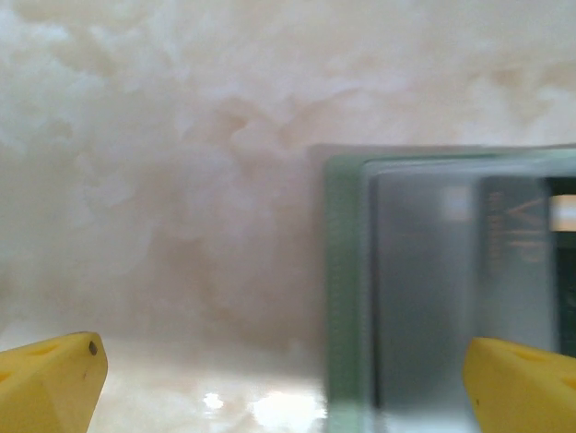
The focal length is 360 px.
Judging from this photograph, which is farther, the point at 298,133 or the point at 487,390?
the point at 298,133

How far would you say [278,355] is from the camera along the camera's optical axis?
0.421 feet

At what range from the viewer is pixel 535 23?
12.4 centimetres

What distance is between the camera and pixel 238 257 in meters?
0.13

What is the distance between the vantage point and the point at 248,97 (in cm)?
13.2

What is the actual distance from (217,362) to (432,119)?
0.377ft

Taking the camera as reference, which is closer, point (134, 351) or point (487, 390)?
point (487, 390)

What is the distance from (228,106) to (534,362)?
4.61 inches

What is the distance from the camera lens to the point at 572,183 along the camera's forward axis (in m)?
0.12

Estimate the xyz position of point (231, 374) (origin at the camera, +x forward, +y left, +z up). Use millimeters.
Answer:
(130, 20, -57)

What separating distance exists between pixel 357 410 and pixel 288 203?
0.08 metres

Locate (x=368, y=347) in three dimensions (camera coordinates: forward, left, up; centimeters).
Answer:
(12.6, -2.8, -4.5)

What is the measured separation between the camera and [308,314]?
0.13m

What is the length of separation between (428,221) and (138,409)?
0.13m

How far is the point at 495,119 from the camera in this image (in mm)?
124

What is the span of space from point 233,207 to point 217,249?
0.65 inches

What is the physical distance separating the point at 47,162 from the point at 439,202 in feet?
0.48

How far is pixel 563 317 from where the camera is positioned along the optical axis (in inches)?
4.59

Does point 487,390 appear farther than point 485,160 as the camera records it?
No

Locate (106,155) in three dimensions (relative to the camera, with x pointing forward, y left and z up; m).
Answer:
(0.137, 0.069, 0.023)

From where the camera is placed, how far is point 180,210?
0.438 ft
